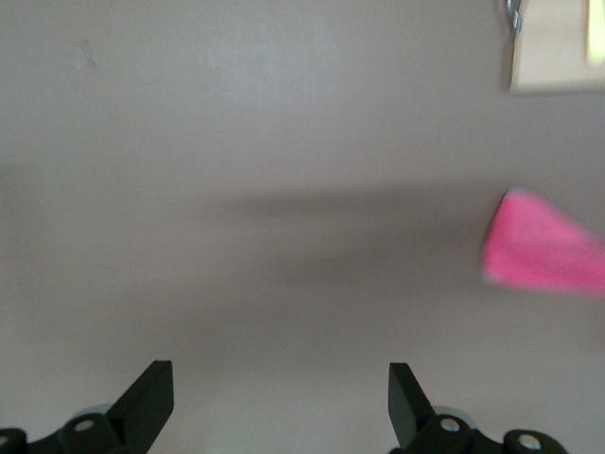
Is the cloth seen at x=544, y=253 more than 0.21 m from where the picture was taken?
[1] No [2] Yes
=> [2] Yes
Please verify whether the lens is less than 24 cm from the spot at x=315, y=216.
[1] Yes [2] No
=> [2] No
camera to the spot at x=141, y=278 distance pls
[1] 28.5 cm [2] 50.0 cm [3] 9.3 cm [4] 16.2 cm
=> [2] 50.0 cm
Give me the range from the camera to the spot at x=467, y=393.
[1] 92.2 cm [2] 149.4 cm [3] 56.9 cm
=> [3] 56.9 cm
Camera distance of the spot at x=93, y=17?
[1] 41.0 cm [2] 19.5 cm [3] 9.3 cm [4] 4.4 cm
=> [1] 41.0 cm
